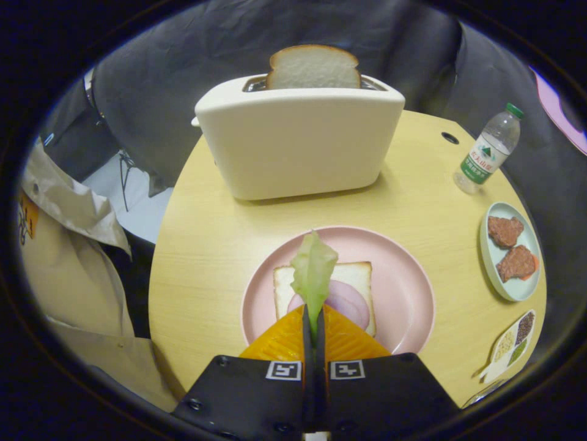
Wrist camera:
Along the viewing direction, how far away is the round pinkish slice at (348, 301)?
174 millimetres
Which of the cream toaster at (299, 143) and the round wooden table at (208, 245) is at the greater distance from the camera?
the round wooden table
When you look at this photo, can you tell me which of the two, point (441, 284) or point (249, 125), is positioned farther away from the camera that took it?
point (441, 284)
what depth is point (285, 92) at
134 millimetres
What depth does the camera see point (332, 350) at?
78 millimetres
